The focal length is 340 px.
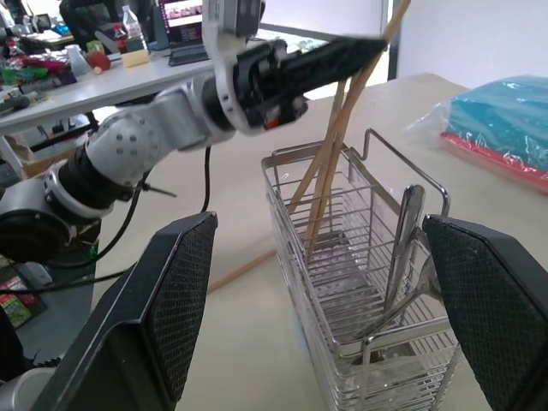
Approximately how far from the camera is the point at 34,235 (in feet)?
0.921

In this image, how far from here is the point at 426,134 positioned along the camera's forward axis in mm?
628

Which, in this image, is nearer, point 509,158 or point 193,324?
point 193,324

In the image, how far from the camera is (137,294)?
6.0 centimetres

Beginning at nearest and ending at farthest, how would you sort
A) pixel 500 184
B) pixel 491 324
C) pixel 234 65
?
pixel 491 324 → pixel 234 65 → pixel 500 184

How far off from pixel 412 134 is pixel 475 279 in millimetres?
619

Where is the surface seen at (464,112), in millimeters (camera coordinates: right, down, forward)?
(314, -150, 536)

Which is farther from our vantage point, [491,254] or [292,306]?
[292,306]

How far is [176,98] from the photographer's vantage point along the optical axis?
269 millimetres

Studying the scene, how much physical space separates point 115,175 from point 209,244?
8.77 inches

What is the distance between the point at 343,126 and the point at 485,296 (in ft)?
0.814

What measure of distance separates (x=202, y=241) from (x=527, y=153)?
52.0 cm

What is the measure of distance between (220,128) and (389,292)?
18.1 centimetres

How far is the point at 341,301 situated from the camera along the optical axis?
1.102 feet

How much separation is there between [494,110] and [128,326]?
592 millimetres

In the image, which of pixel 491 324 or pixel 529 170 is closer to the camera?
pixel 491 324

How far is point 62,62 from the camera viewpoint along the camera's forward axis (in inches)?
50.26

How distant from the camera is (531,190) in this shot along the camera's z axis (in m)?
0.470

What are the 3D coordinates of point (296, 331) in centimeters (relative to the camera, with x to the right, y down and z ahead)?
(2.7, 12.4, 33.1)

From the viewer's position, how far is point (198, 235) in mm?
85

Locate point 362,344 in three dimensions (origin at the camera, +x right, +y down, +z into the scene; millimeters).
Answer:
(43, 63, 153)

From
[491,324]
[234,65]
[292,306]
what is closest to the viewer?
[491,324]

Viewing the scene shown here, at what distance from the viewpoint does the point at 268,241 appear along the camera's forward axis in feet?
1.454
